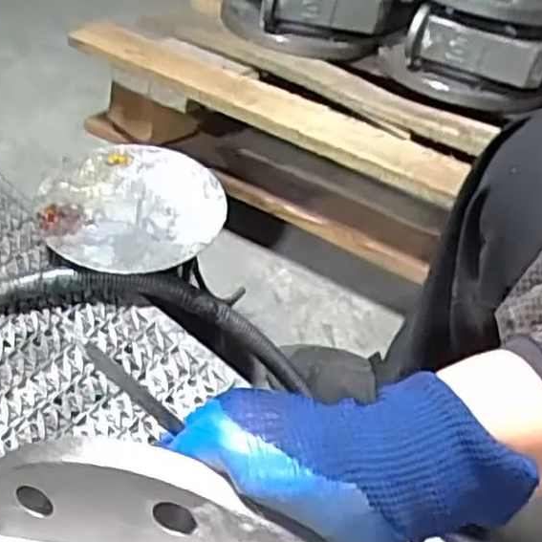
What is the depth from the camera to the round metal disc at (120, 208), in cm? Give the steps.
Edge pixels: (35, 206), (228, 207)
Physical span parallel to the image plane ≈ 17.0 cm
Span in the image = sqrt((228 - 35)^2 + (207 - 206)^2) = 193 px
Focal length ≈ 730 px
Depth = focal length * physical span / span in the image = 730 * 17.0 / 193 = 64.3 cm
